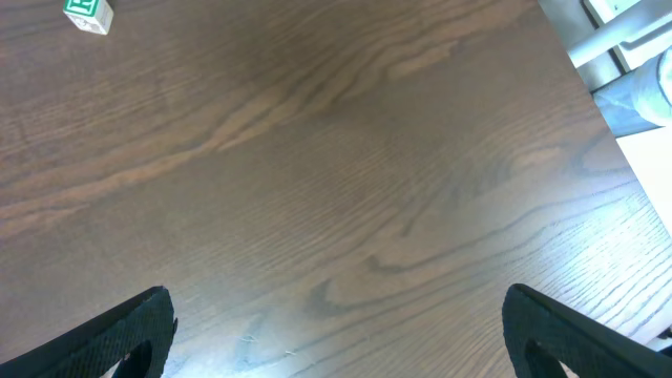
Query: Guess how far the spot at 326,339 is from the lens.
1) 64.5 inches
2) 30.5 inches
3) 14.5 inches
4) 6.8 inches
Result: 3
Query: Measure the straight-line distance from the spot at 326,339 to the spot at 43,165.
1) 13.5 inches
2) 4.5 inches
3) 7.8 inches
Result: 1
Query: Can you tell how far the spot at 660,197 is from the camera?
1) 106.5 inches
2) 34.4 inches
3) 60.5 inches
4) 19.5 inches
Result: 3
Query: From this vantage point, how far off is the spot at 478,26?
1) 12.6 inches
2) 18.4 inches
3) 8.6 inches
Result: 2
